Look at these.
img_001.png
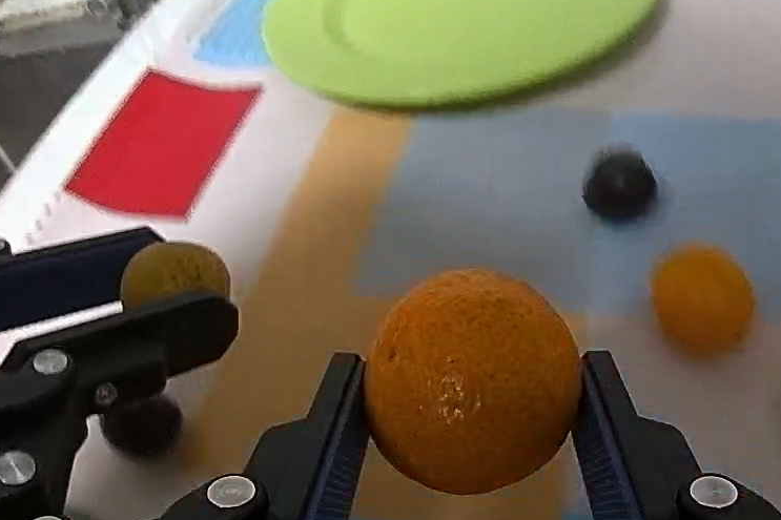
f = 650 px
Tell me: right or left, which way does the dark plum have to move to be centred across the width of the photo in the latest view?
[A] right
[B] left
[B] left
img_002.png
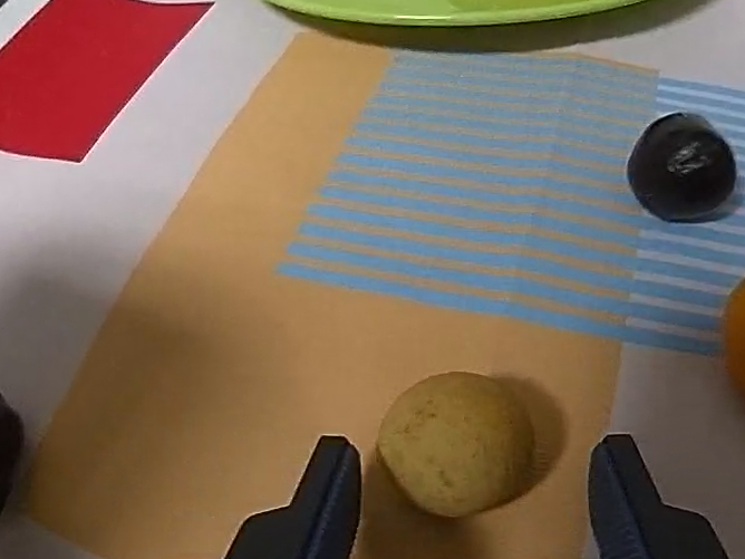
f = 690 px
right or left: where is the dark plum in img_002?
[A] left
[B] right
[B] right
